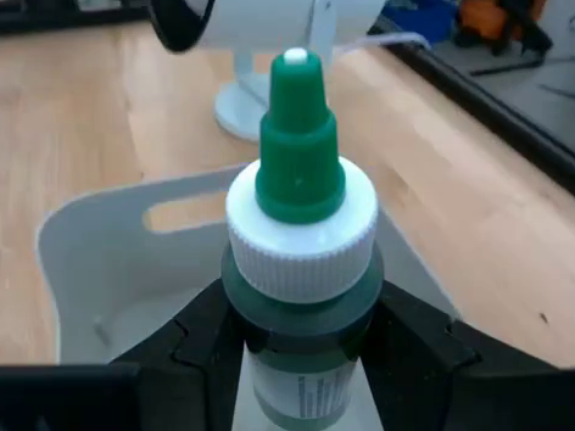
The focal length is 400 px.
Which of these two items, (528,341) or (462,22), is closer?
(528,341)

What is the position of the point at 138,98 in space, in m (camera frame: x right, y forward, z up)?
(-0.145, 0.371, 0.113)

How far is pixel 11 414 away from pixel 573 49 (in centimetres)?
337.3

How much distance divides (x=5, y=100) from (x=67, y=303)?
11.63 inches

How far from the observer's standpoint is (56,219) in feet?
0.508

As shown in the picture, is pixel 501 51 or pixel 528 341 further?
pixel 501 51

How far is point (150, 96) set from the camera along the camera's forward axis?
37.4 cm

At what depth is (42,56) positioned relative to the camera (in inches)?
16.46

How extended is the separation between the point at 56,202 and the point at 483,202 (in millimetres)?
309

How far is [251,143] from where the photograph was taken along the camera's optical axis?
0.332m

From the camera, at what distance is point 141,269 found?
20.0cm

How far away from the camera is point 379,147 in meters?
0.339

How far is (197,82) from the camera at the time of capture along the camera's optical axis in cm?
39.8

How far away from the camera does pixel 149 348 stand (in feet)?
0.204

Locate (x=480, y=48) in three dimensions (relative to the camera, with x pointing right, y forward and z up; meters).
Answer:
(1.215, 2.572, 1.060)

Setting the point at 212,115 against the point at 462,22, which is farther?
the point at 462,22

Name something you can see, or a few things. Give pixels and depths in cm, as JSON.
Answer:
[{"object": "green bottle", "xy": [297, 240], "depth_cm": 6.9}]
